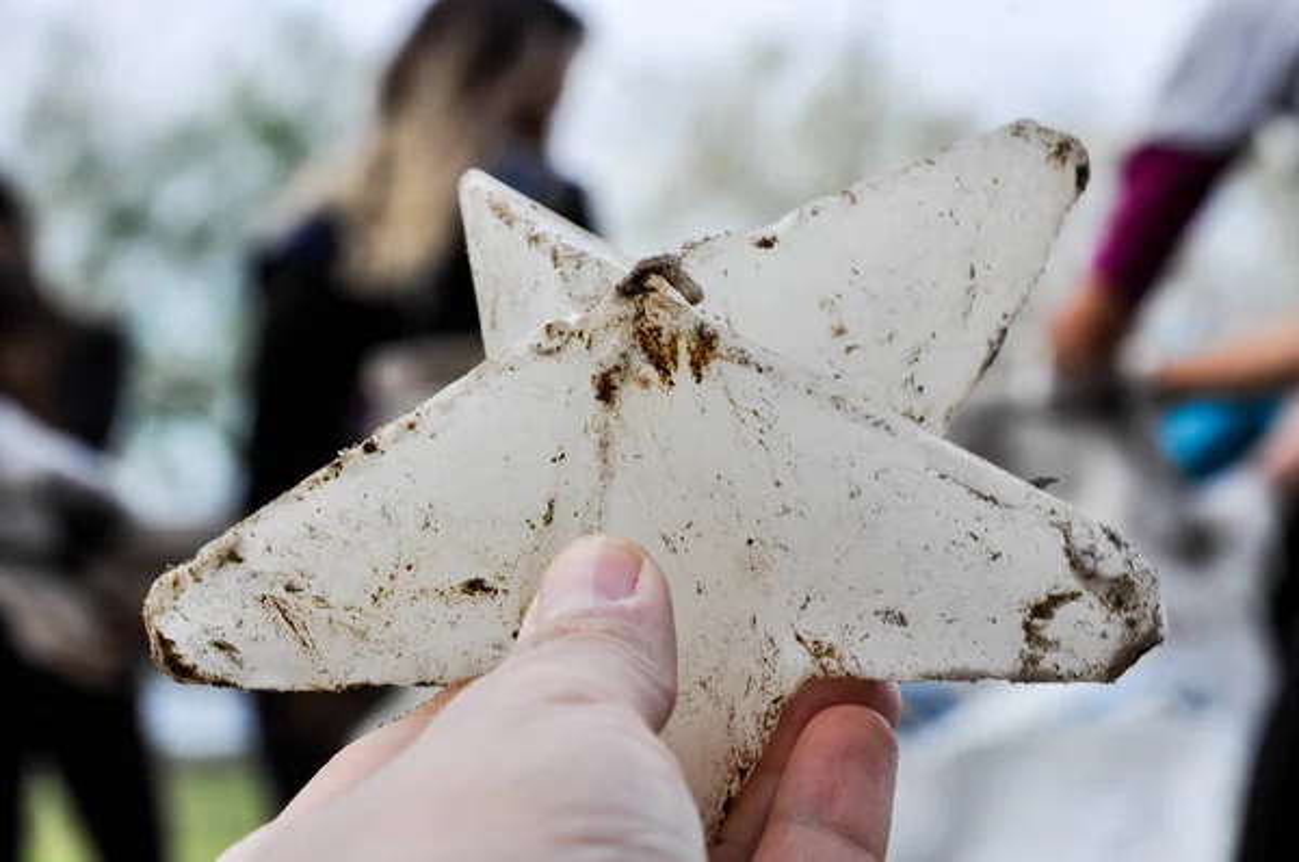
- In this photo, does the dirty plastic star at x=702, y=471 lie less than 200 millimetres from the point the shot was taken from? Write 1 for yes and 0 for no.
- 0
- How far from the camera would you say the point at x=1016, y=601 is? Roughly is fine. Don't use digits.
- three hundred eighteen millimetres
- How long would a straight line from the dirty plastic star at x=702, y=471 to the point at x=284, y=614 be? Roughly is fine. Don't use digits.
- sixty-eight millimetres
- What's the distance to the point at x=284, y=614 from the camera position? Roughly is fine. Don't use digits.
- three hundred twenty-six millimetres
